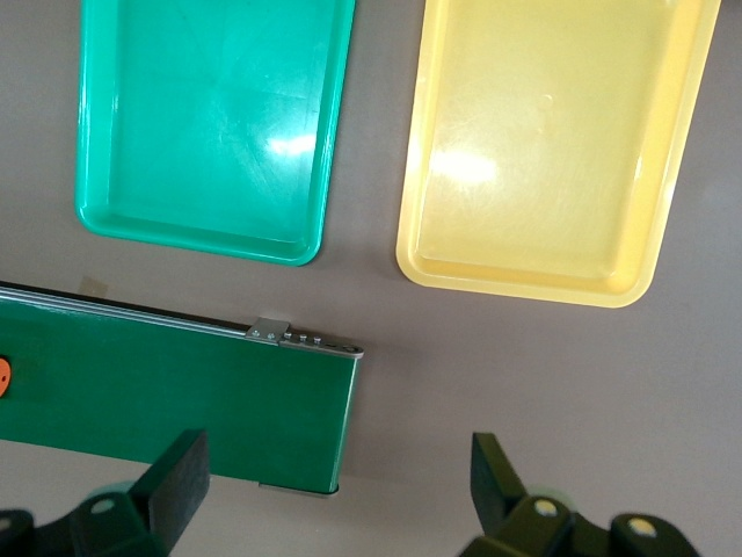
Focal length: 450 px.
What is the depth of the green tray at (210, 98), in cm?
44.6
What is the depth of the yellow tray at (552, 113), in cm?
43.7
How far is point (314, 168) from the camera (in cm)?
46.2
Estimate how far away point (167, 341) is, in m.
0.430
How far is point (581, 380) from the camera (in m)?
0.507
